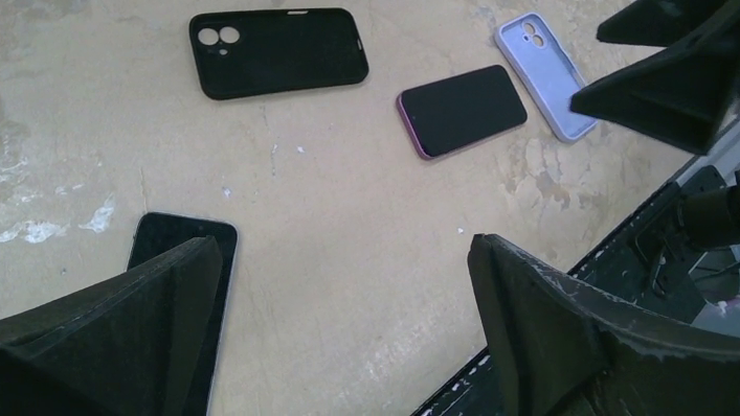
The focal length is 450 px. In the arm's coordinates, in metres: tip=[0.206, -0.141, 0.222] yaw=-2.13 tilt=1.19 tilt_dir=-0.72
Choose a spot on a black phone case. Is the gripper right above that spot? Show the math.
Black phone case: pixel (278, 51)
Spot straight below the gripper: (256, 289)
Error right in the picture ~ 0.002 m
Error up in the picture ~ 0.202 m
Picture right, in the arm's axes = (cos(yaw), sin(yaw)) = (cos(-2.13), sin(-2.13)) = (-0.531, -0.848)
Picture up, in the arm's axes = (-sin(yaw), cos(yaw)) = (0.848, -0.531)
Move = error right * picture right + error up * picture up = 0.002 * (-0.531, -0.848) + 0.202 * (0.848, -0.531) = (0.170, -0.109) m
New position = tip + move = (0.206, -0.141) + (0.170, -0.109) = (0.376, -0.250) m
Distance to move = sqrt(0.170**2 + (-0.109)**2) = 0.202 m
Lined up (within 0.02 m)? 0.202 >= 0.02, so no
